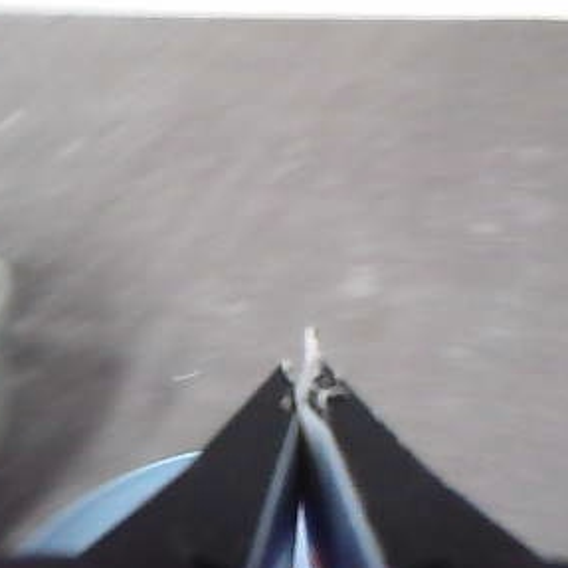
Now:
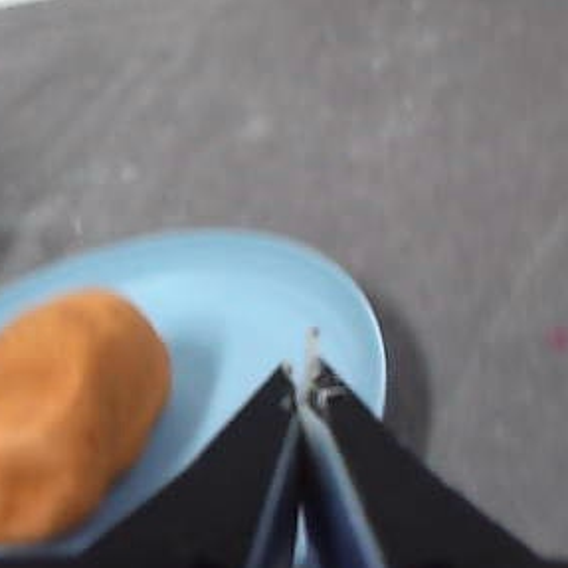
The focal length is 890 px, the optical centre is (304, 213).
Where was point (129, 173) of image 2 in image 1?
[240, 309]
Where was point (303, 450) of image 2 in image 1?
on the gripper
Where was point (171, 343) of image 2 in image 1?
hidden
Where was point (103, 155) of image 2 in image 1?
[216, 275]
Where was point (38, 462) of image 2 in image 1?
out of view
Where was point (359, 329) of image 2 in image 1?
out of view
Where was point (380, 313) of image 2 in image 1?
out of view
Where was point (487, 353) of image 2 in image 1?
out of view
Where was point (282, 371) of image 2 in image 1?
on the gripper
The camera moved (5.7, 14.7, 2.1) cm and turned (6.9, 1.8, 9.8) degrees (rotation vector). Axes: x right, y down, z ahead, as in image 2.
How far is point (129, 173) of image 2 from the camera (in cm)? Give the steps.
In image 1: (240, 309)
Lens distortion: small
Corrected for the turn = (240, 309) rotated by (-6.9, -1.8, -9.8) degrees = (237, 432)
Parallax in y = 432 - 173 = 259 px
Pixels from centre = 432 - 213 = 219 px
Depth = (focal length * move down - pixels from centre * move ahead) / parallax = (890 * 14.7 - 219 * 2.1) / 259 = (13083 - 459.9) / 259 = 12623.1 / 259 = 48.7 cm
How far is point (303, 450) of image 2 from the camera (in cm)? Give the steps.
In image 1: it moves with the camera, so can't triangulate
Estimated depth: about 11.3 cm
